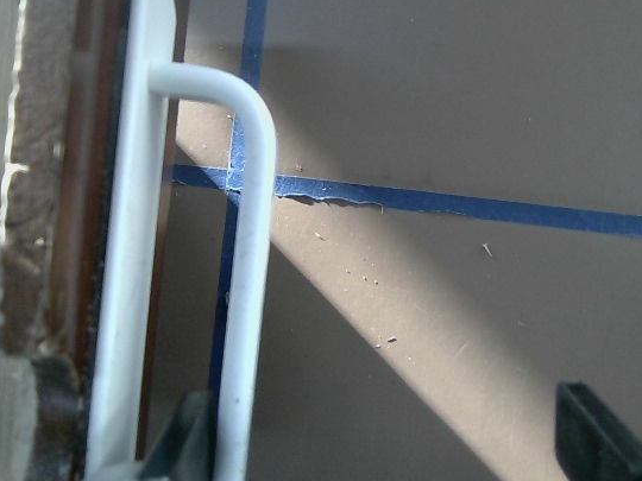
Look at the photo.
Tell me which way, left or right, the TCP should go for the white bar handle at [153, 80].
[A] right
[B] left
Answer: [B]
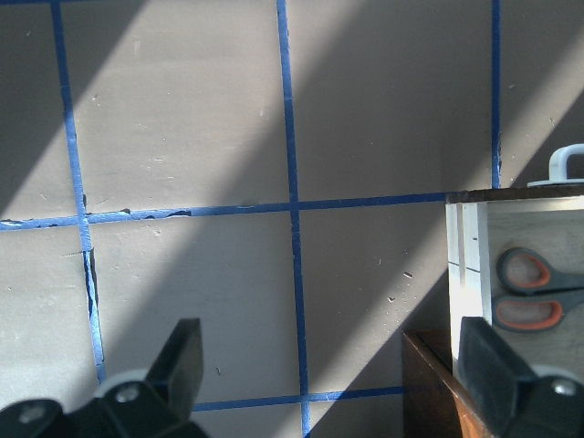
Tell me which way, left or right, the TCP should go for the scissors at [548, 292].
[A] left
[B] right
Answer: [B]
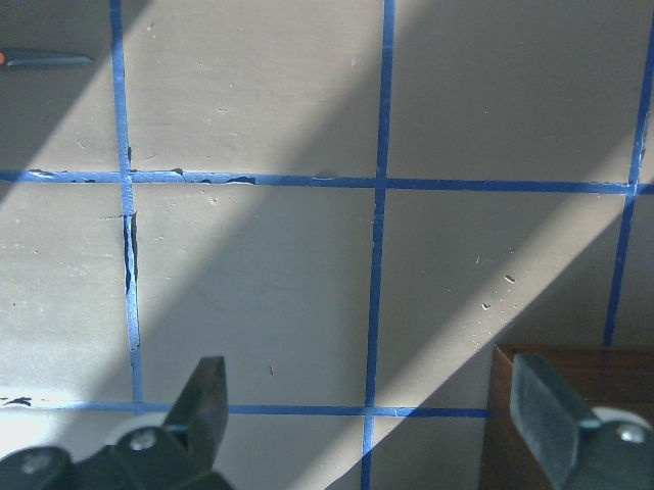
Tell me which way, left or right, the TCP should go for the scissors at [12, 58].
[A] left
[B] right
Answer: [A]
